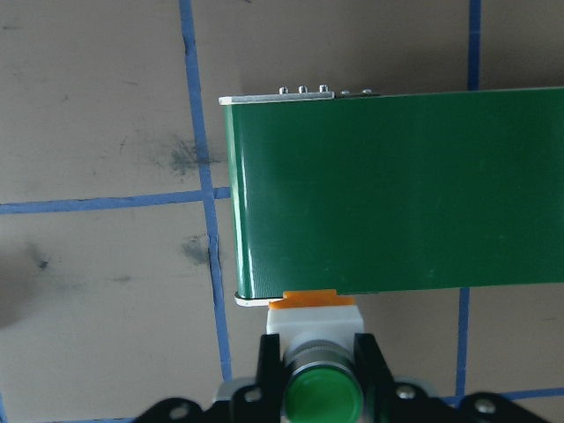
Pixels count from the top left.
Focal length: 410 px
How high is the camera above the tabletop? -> 36.8 cm.
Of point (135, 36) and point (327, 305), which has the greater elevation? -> Point (327, 305).
